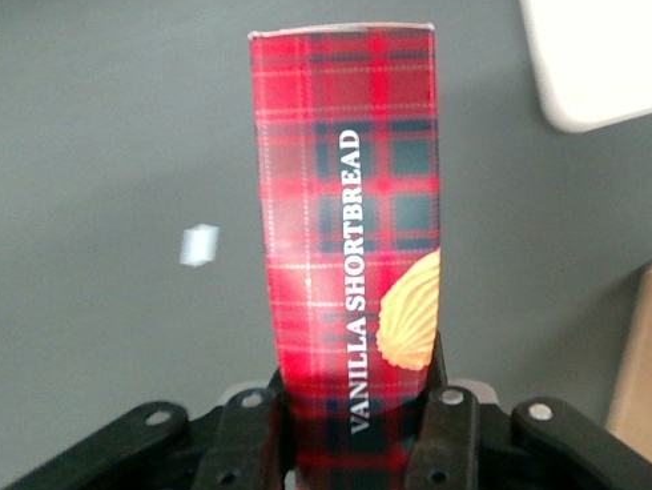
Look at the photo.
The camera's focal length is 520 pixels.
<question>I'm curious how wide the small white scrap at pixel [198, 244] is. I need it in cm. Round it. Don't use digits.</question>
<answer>Three centimetres.</answer>
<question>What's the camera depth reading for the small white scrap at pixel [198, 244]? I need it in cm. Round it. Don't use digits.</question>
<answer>Fifty centimetres.</answer>
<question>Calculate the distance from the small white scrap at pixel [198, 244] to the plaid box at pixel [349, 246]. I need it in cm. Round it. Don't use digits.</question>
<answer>Forty-three centimetres.</answer>
